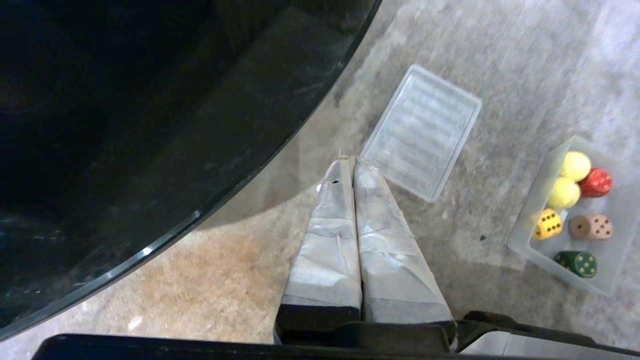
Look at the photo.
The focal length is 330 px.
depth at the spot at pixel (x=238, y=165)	218 mm
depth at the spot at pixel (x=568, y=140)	668 mm
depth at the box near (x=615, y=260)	616 mm
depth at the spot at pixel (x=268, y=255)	631 mm
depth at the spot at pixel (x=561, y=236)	683 mm
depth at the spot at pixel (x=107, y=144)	218 mm
